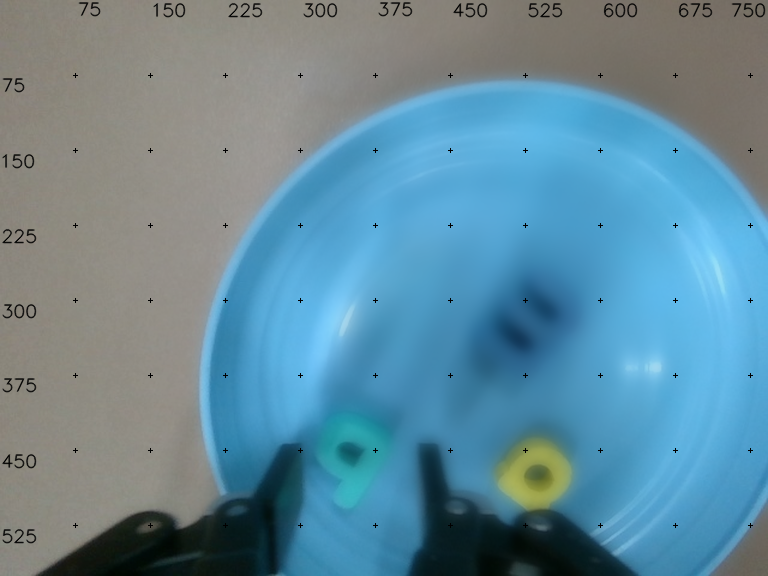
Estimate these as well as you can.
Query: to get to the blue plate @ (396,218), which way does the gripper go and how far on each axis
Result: To get to the blue plate @ (396,218): 0.013 m to the right, 0.088 m up and 0.004 m forward.
